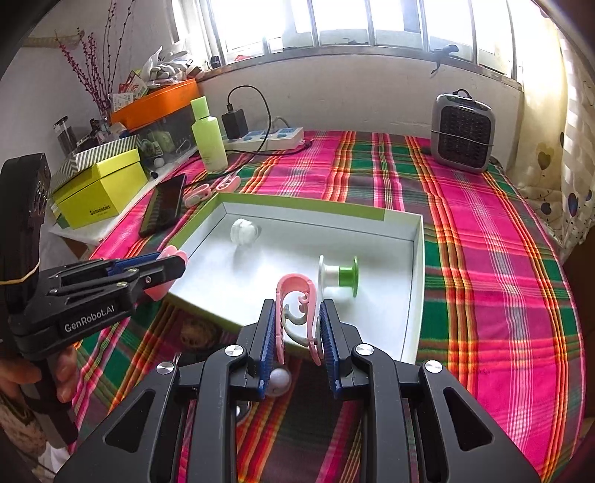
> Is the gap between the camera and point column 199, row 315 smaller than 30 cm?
Yes.
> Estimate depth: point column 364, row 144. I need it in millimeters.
Approximately 415 mm.
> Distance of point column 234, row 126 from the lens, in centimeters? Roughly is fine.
Approximately 45 cm.
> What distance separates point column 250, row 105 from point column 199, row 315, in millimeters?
Approximately 614 mm.
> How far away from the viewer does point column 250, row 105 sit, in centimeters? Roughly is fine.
Approximately 56 cm.
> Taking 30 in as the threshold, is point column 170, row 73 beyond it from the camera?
No.
